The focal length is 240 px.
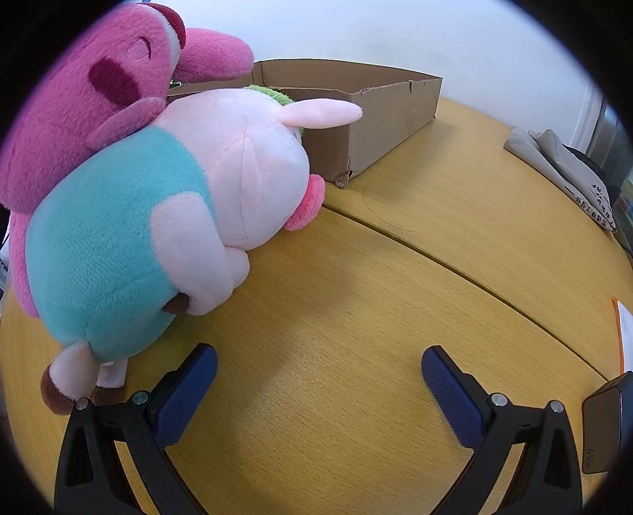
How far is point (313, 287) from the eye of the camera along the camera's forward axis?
0.461ft

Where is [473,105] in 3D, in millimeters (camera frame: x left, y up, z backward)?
(-513, 562, -534)

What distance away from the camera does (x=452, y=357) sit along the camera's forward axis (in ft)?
0.371

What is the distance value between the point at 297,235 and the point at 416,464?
0.508 ft

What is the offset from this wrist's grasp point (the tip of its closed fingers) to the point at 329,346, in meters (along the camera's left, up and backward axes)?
(-0.005, 0.001, 0.010)

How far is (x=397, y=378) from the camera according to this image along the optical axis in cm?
10.8

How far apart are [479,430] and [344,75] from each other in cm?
56.3

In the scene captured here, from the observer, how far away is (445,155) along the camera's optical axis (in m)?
0.256

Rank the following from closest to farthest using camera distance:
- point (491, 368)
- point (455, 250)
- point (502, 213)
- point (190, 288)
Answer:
point (190, 288) < point (491, 368) < point (455, 250) < point (502, 213)

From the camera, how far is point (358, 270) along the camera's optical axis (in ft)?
0.483

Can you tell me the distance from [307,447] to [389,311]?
8.3cm

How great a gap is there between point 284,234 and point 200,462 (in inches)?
5.82

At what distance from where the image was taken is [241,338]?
0.397 ft

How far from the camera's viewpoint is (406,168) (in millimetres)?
226

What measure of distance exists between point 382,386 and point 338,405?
0.076 feet

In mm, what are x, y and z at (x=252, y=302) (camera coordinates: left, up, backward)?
(37, -15, -134)

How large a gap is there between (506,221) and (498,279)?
3.43 inches

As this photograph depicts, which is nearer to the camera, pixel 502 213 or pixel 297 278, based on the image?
pixel 297 278

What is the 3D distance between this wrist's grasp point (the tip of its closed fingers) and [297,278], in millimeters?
40

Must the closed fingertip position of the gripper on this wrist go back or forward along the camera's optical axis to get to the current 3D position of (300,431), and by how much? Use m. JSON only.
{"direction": "back", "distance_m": 0.035}

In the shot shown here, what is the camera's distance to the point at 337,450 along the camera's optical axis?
89 mm

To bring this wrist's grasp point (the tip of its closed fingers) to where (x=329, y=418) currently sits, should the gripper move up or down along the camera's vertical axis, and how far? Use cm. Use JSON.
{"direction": "down", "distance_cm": 2.9}

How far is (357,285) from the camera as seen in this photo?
141mm

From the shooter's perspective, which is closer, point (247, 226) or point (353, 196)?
point (247, 226)

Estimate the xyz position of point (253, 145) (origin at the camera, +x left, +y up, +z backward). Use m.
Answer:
(0.026, 0.052, -0.085)

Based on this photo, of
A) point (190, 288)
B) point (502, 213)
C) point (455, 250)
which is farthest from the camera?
point (502, 213)

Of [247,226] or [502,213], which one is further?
[502,213]
